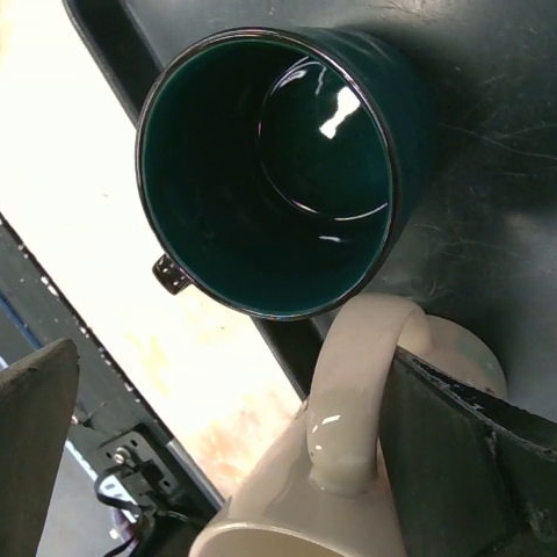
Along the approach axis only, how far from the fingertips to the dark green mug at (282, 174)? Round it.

11 cm

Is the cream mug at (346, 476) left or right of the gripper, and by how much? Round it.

Right by 3 cm

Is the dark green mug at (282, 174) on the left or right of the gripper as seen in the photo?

Right

